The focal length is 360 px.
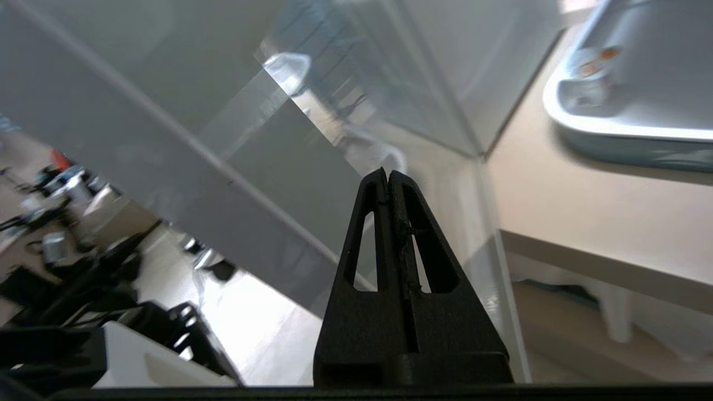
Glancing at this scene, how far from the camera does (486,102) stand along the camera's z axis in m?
0.580

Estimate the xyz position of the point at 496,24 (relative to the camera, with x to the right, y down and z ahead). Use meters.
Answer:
(0.221, -0.280, 0.567)

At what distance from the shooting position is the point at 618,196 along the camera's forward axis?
426 mm

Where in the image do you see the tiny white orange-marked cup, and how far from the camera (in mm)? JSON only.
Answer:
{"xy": [592, 69], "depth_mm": 493}

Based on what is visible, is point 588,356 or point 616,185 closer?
point 616,185

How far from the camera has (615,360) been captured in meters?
0.728

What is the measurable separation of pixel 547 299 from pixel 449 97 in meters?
0.617

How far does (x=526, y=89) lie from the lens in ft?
2.049

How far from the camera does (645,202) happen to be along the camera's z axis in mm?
404

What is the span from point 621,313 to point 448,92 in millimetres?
495

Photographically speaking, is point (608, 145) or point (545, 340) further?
point (545, 340)

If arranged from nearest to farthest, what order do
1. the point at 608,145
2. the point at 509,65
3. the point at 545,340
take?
the point at 608,145 → the point at 509,65 → the point at 545,340

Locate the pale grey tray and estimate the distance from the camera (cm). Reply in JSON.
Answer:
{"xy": [613, 134], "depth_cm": 41.8}

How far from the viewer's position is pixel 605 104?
0.511 metres

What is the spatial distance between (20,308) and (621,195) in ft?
3.047

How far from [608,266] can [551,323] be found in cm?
51.8

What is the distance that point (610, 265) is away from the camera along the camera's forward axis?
396 millimetres

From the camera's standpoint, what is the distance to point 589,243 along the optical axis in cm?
41.5

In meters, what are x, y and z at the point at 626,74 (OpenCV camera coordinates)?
(0.392, -0.185, 0.519)
